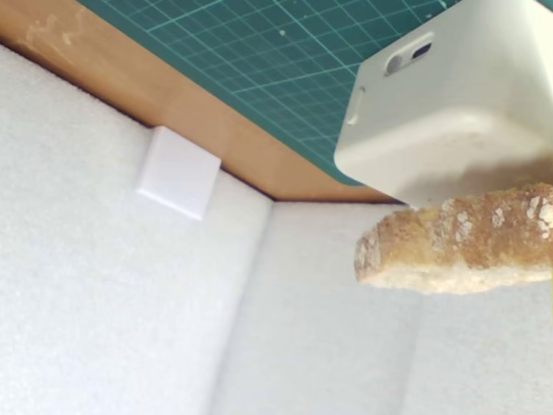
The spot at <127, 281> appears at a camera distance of 0.51 metres.
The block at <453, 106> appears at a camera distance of 0.23 metres.
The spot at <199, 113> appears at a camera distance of 0.46 metres.
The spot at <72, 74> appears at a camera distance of 0.46 metres.
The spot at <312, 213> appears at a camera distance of 0.59 metres.
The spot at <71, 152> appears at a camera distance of 0.47 metres.
